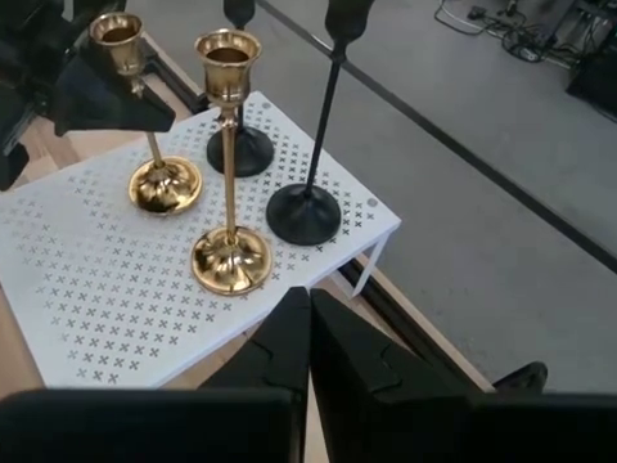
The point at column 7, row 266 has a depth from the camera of thirty-two centimetres.
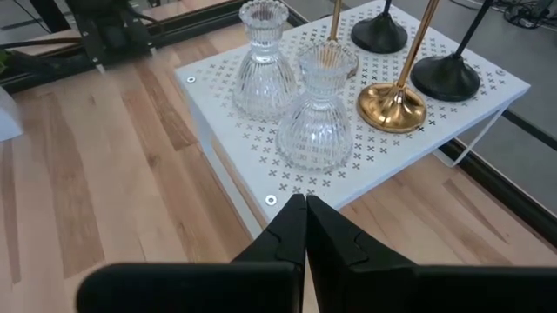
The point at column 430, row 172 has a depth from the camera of forty-two centimetres.
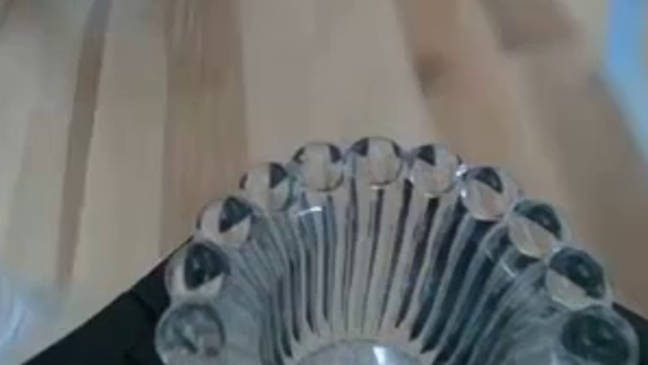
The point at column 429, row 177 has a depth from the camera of ten centimetres.
